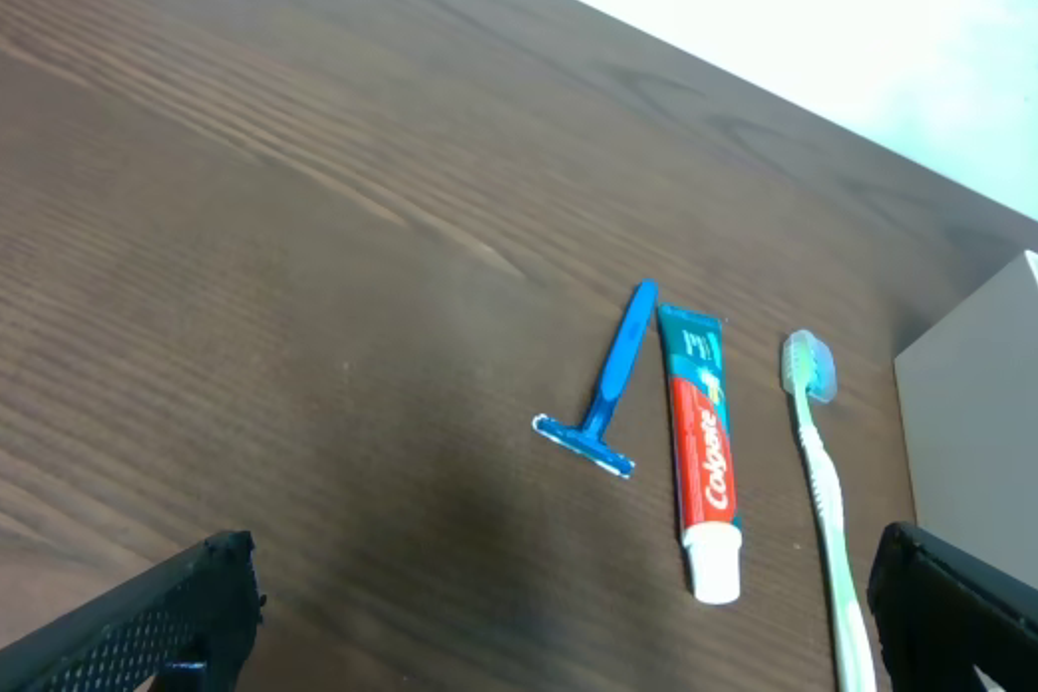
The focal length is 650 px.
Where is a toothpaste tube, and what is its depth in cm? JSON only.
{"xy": [691, 331], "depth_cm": 31.6}
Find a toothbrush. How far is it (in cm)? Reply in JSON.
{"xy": [810, 380], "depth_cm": 32.4}
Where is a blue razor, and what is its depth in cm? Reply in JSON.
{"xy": [579, 440], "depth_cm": 26.1}
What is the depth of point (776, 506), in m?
0.279
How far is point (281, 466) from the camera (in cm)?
22.0
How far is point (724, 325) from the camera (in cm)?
34.5
